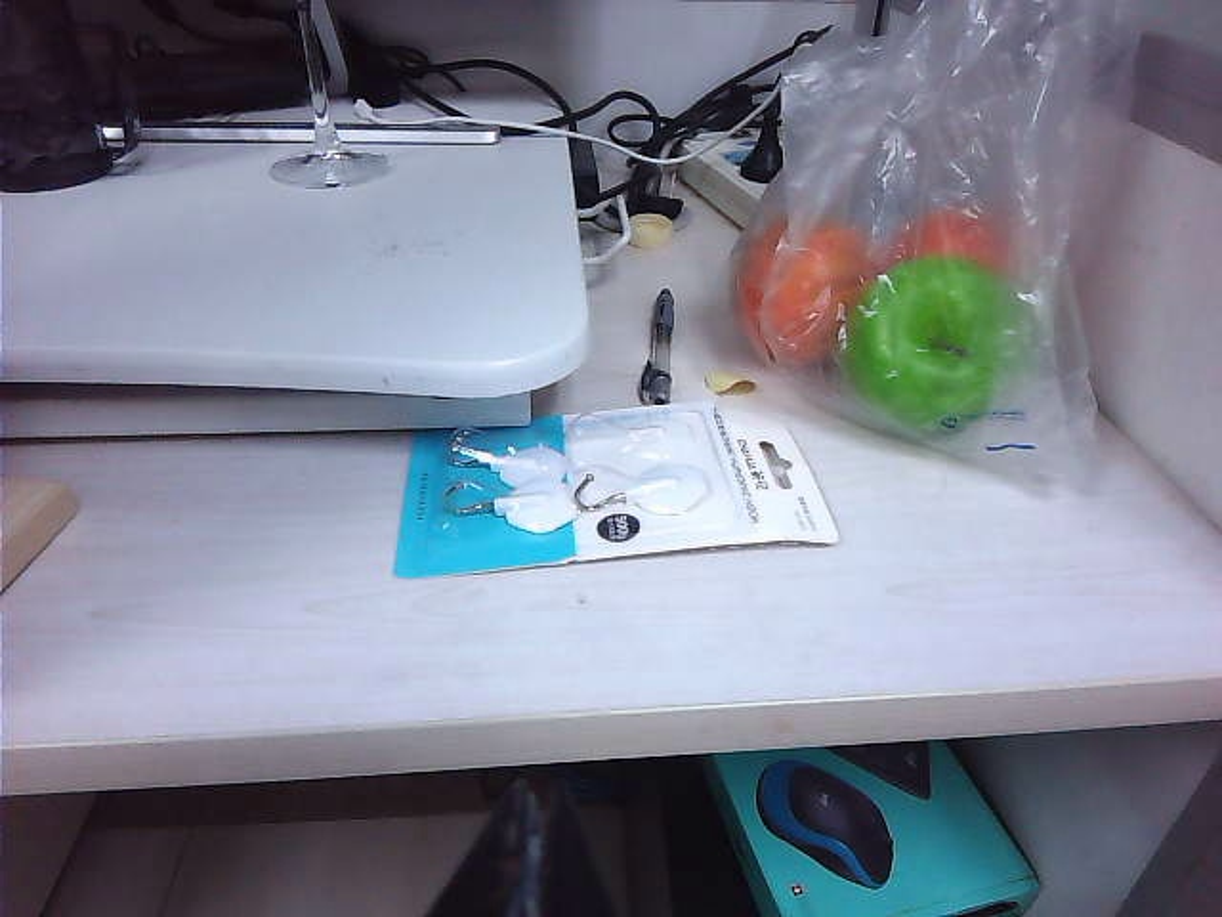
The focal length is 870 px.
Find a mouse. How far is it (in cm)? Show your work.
Location: (812, 810)
Opposite edges: (807, 853), (850, 786)
Apparent size = √((850 - 807)² + (853 - 786)²) = 80 px
True size ≈ 5.0 cm
Distance = focal length × true size / apparent size = 870 × 5.0 / 80 = 54.4 cm
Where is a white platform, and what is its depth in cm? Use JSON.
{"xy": [218, 629], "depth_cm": 31.0}
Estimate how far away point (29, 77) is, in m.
0.482
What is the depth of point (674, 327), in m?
0.509
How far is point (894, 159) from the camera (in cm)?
37.6
